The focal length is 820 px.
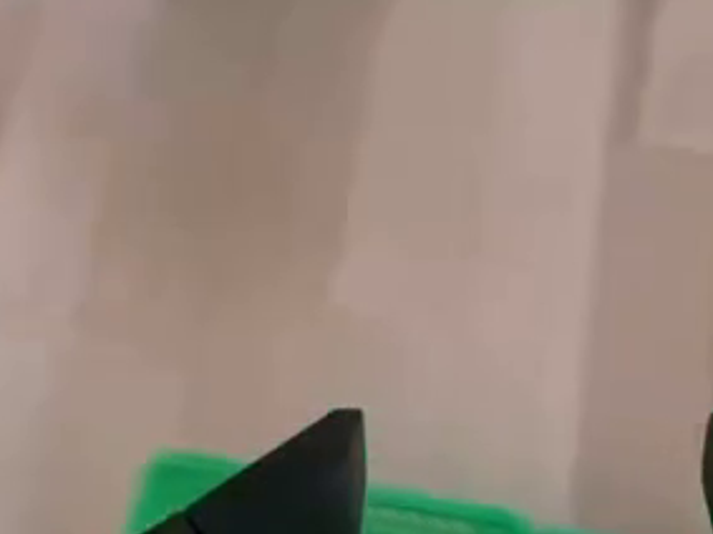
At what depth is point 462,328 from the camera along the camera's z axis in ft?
0.973

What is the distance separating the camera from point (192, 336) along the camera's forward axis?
309 millimetres

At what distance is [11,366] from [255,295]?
0.300 feet

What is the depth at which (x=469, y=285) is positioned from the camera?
0.302 meters

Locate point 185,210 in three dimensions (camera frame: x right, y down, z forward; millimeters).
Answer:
(-64, -21, 325)

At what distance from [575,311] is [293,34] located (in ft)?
0.529

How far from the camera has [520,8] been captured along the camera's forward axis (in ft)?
1.107

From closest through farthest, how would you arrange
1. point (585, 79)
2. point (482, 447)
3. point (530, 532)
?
point (530, 532) < point (482, 447) < point (585, 79)

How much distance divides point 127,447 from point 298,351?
0.068 metres

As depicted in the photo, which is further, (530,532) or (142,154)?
(142,154)

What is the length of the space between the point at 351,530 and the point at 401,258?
21.6cm

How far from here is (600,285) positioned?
0.969ft

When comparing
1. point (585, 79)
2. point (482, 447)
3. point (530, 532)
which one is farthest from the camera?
point (585, 79)

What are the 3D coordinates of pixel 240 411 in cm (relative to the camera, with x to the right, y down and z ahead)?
(-4.0, 5.2, 29.7)

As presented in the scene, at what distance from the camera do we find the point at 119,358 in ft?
1.015

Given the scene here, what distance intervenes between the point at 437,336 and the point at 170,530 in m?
0.229

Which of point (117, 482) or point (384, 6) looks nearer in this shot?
point (117, 482)

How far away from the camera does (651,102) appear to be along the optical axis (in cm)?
31.7

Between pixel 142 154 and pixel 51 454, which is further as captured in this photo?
pixel 142 154

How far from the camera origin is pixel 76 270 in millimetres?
323

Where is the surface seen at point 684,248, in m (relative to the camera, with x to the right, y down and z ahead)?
(0.124, -0.007, 0.296)

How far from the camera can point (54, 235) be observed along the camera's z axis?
0.329 metres
